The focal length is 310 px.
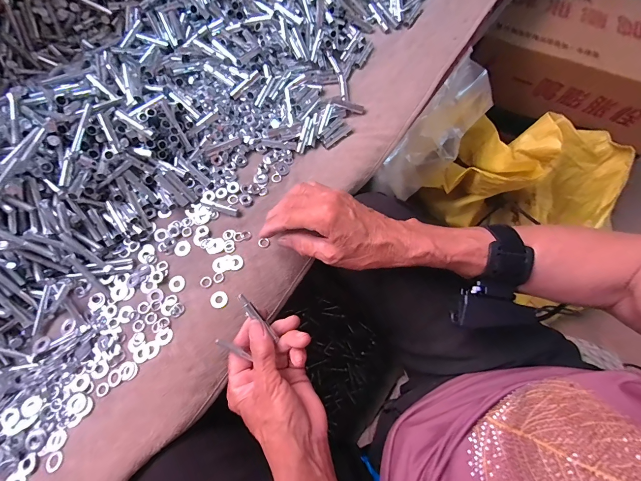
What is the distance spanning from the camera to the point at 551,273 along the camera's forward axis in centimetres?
27.8

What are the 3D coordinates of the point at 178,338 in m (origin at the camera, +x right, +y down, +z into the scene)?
(-0.144, 0.100, 0.312)

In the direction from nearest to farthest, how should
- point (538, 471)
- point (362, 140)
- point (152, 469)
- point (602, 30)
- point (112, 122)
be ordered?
point (538, 471), point (152, 469), point (112, 122), point (362, 140), point (602, 30)

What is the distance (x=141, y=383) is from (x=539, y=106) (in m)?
0.832

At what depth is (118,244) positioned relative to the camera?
0.341 m

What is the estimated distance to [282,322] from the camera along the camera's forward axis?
303mm

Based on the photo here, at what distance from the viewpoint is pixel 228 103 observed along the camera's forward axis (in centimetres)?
38.5

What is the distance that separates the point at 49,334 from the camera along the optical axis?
1.021 ft

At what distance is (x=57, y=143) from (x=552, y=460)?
1.646ft

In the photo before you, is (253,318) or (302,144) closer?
(253,318)

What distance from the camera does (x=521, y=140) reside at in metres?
0.581

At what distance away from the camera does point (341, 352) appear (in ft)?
2.429

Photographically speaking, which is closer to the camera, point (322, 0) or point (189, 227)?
point (189, 227)

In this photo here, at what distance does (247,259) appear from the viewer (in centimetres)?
34.0

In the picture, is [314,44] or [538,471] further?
[314,44]

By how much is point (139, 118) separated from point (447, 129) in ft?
1.440

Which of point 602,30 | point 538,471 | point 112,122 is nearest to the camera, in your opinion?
point 538,471

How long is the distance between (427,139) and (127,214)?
415mm

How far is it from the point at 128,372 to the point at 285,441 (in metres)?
0.172

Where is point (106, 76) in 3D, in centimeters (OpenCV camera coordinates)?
(-24.8, -19.0, 35.1)

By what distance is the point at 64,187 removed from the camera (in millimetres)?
305

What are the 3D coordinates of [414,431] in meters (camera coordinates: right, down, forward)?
(0.092, 0.187, 0.310)

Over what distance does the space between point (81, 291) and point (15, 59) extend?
0.309m
